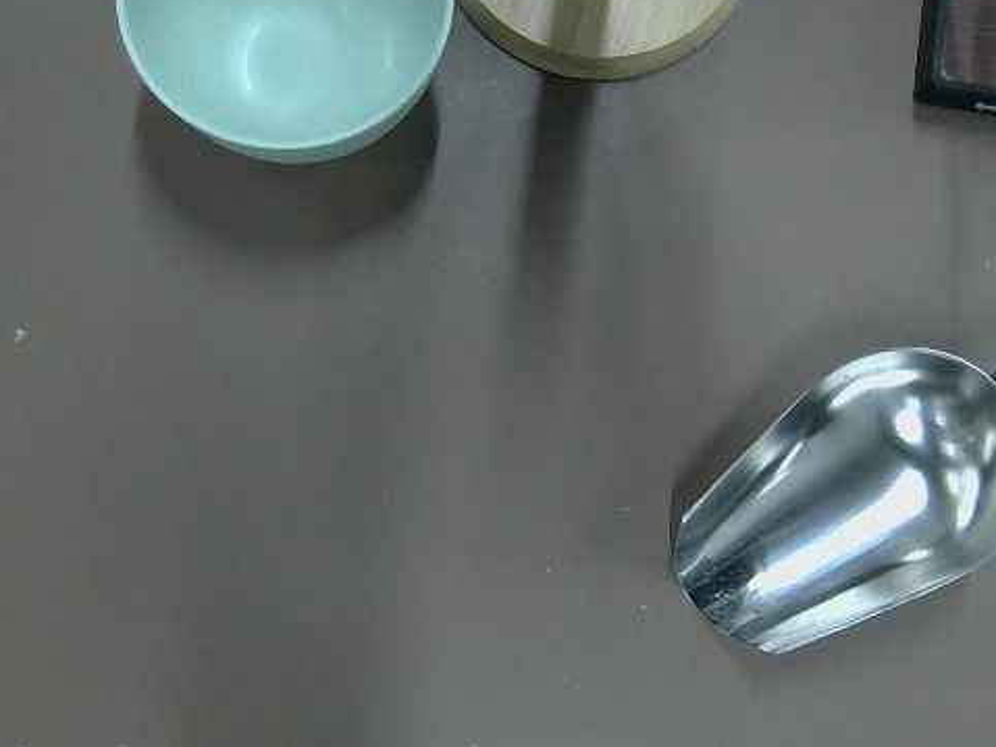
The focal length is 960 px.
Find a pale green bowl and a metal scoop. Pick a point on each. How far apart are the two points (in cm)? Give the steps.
Pale green bowl: at (292, 48), depth ≈ 42.9 cm
Metal scoop: at (886, 481), depth ≈ 40.4 cm
Difference in the image plane ≈ 31.9 cm
Depth difference = 42.9 - 40.4 = 2.5 cm
Distance = √(difference in the image plane² + depth difference²) = √(31.9² + 2.5²) = 32.0 cm
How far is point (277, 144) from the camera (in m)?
0.378
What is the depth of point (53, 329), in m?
0.419
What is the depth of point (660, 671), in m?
0.412
